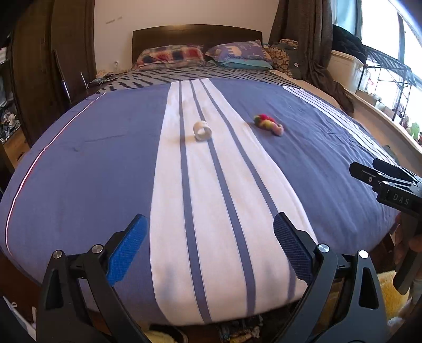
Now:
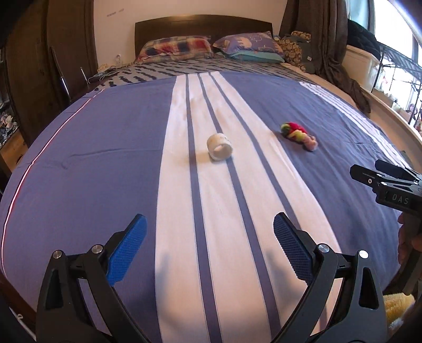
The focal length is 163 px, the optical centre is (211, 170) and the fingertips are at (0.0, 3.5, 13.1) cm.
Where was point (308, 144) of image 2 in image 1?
[275, 130]
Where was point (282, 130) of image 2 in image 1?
[255, 120]
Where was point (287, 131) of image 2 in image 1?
[258, 121]
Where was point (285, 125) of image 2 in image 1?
[256, 116]
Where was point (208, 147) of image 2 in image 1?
[195, 133]
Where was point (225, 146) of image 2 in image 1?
[207, 130]
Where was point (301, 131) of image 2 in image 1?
[270, 120]
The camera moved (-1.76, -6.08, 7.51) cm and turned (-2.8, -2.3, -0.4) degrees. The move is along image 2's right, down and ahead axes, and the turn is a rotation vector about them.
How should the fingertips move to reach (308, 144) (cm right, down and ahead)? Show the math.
In image 1: (275, 130)
Lens distortion: too large to triangulate
Estimated depth ~ 25.6 cm
Right of the camera ~ 17.6 cm
Down from the camera ~ -4.6 cm
Offset = (right, down, depth) - fingertips = (17.6, -4.6, 25.6) - (0.0, 3.5, 13.1) = (17.6, -8.1, 12.5) cm
If I closed now, would that point be between the fingertips? no
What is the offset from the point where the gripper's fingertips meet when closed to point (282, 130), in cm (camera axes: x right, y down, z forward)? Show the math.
In image 1: (255, 120)
Lens distortion: too large to triangulate
Estimated depth ~ 28.4 cm
Right of the camera ~ 13.6 cm
Down from the camera ~ -7.7 cm
Offset = (right, down, depth) - fingertips = (13.6, -7.7, 28.4) - (0.0, 3.5, 13.1) = (13.6, -11.2, 15.3) cm
If I closed now, would that point be between the fingertips? no
